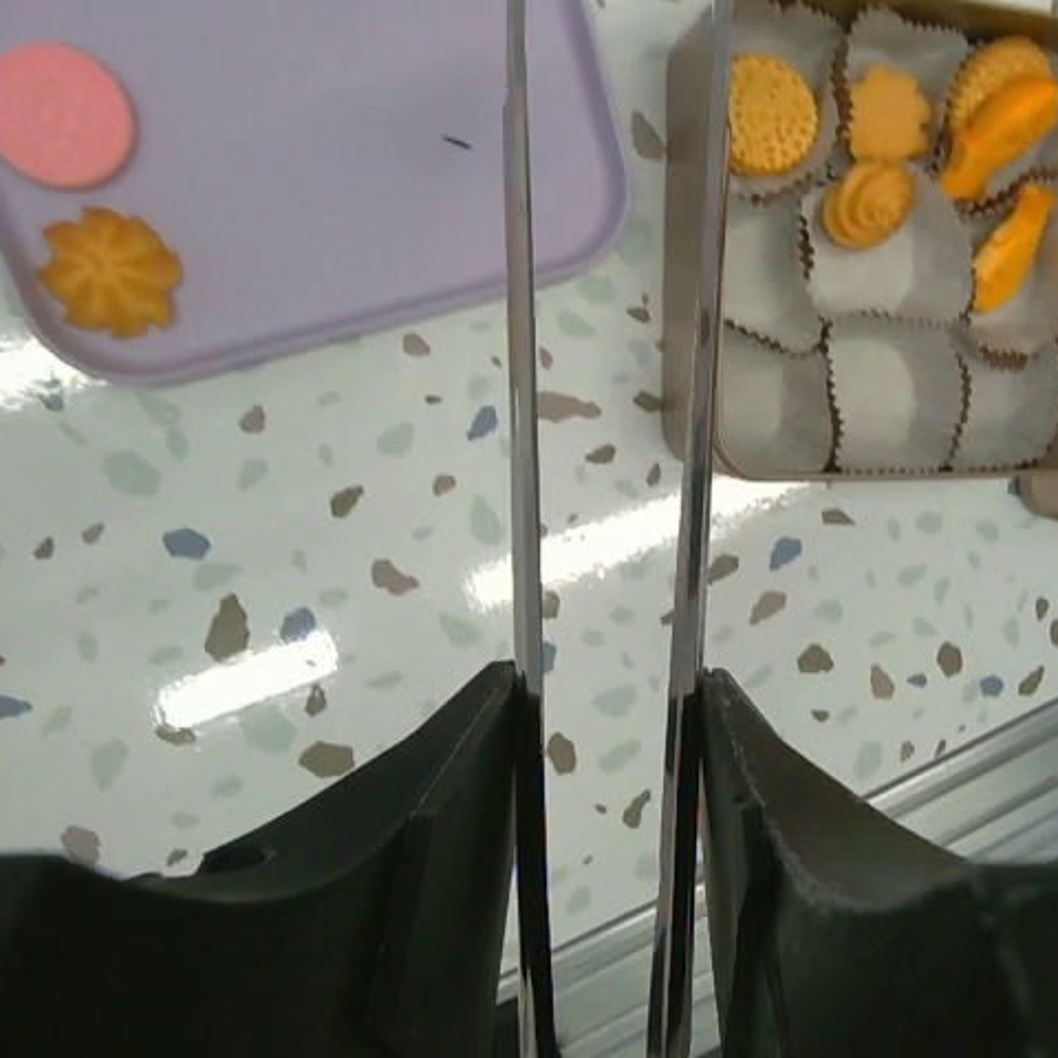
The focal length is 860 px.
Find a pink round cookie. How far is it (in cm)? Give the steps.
Location: (56, 115)
Edges: (8, 163), (102, 69)
Apparent size = √((102 - 8)² + (163 - 69)²) = 133 px
Real size ≈ 4.3 cm
Distance from the camera = focal length × real size / apparent size = 860 × 4.3 / 133 = 27.8 cm
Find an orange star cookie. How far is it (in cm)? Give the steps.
Location: (115, 274)
Edges: (94, 329), (123, 216)
Apparent size = √((123 - 94)² + (329 - 216)²) = 117 px
Real size ≈ 4.0 cm
Distance from the camera = focal length × real size / apparent size = 860 × 4.0 / 117 = 29.4 cm
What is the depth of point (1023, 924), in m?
0.032
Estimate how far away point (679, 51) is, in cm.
33.9
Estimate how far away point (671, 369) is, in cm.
36.6
